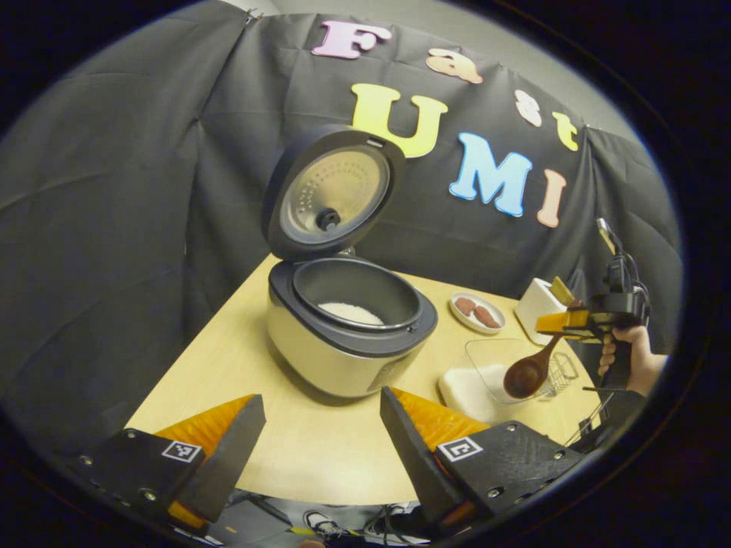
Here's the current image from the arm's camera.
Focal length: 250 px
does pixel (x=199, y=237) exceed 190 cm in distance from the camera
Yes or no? no
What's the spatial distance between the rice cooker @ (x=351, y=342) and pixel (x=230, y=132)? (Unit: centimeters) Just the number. 88.2
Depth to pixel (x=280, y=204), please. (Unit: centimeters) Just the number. 29.4
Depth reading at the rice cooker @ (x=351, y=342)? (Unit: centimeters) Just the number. 27.7
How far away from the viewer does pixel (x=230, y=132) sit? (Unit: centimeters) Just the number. 62.8
